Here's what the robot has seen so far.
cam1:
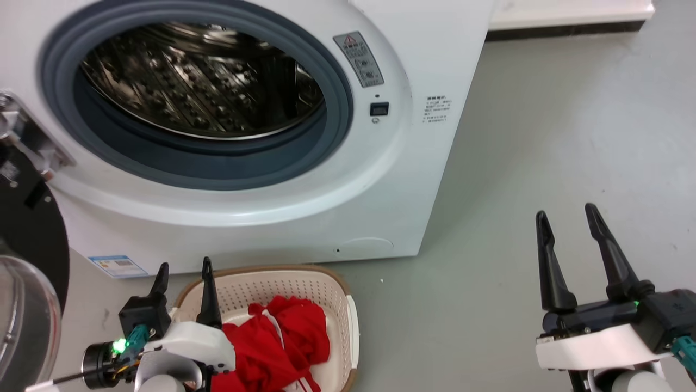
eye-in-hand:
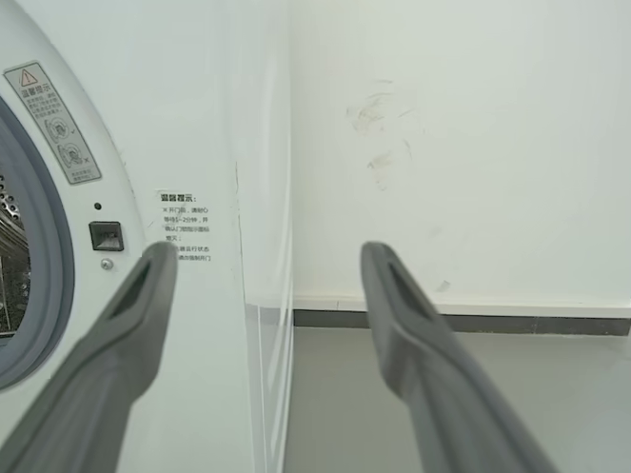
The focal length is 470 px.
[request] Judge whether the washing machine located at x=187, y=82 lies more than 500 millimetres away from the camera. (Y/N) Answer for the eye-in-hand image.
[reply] N.
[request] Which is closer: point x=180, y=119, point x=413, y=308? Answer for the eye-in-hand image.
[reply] point x=413, y=308
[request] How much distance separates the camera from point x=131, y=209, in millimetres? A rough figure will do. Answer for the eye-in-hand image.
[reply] 308
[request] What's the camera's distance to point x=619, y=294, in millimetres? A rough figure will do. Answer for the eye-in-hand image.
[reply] 990
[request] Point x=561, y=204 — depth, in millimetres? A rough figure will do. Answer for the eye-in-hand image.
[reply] 924
